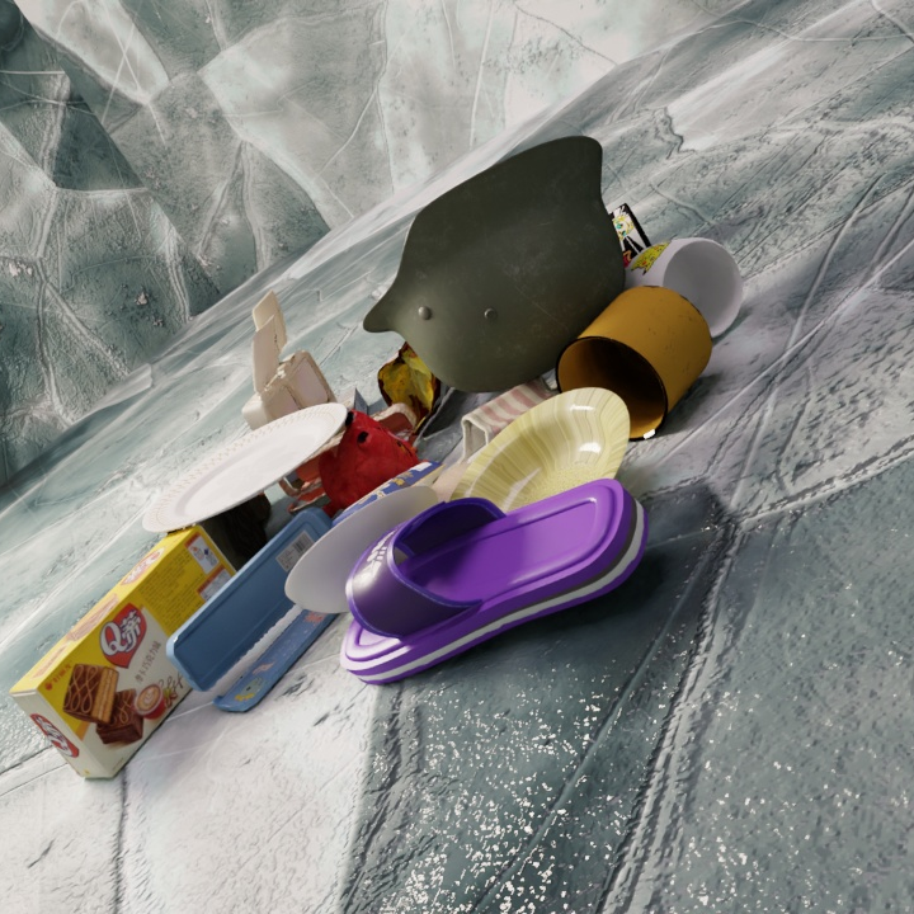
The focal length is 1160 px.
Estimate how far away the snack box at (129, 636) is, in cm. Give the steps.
Edge pixels: (49, 744), (230, 565)
True size ≈ 23.8 cm
Size in pixels = sqrt((230 - 49)^2 + (744 - 565)^2) = 255 px
Depth = focal length * true size / size in pixels = 1160 * 23.8 / 255 = 108.3 cm
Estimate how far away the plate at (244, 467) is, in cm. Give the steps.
Edge pixels: (143, 527), (348, 408)
True size ≈ 24.7 cm
Size in pixels = sqrt((348 - 143)^2 + (527 - 408)^2) = 237 px
Depth = focal length * true size / size in pixels = 1160 * 24.7 / 237 = 120.9 cm
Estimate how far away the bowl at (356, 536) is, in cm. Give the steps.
Edge pixels: (412, 485), (308, 610)
True size ≈ 13.4 cm
Size in pixels = sqrt((412 - 308)^2 + (610 - 485)^2) = 163 px
Depth = focal length * true size / size in pixels = 1160 * 13.4 / 163 = 95.4 cm
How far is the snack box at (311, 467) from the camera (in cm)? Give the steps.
Edge pixels: (366, 400), (292, 494)
True size ≈ 15.1 cm
Size in pixels = sqrt((366 - 292)^2 + (494 - 400)^2) = 120 px
Depth = focal length * true size / size in pixels = 1160 * 15.1 / 120 = 146.0 cm
